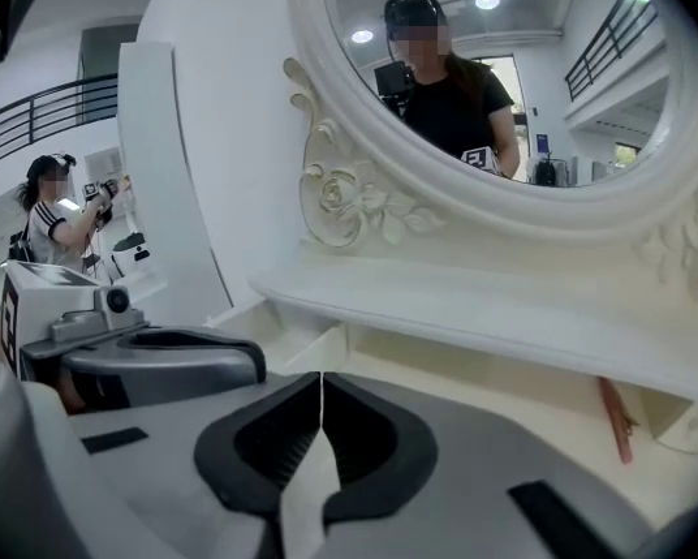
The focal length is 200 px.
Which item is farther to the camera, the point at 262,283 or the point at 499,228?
the point at 262,283

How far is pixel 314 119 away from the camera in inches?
8.85

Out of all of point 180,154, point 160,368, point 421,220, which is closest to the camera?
point 160,368

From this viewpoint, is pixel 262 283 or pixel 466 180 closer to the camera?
pixel 466 180

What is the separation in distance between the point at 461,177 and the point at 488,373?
204 millimetres

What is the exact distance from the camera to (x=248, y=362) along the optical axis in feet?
0.255

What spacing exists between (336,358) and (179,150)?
952mm

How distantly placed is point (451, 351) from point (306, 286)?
0.195 metres

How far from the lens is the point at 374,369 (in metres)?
0.222

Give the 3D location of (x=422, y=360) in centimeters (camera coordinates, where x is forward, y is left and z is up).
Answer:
(22.3, -8.8, -9.6)

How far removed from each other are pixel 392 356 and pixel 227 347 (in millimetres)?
201

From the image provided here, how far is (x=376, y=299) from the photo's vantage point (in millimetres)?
195

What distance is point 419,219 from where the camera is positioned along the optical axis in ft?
0.720

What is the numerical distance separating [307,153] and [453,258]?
0.820ft

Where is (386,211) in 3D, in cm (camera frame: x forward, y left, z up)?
(23.9, -4.8, 8.4)

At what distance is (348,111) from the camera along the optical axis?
0.621 ft

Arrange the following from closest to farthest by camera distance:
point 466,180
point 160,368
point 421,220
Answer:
1. point 160,368
2. point 466,180
3. point 421,220

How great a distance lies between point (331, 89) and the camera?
183mm

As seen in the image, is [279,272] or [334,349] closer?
[334,349]

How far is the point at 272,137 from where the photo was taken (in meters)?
0.306

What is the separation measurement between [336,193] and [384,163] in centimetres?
7.7

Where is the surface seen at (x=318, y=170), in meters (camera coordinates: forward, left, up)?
(0.261, 0.042, 0.160)

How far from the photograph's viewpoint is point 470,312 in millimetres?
156
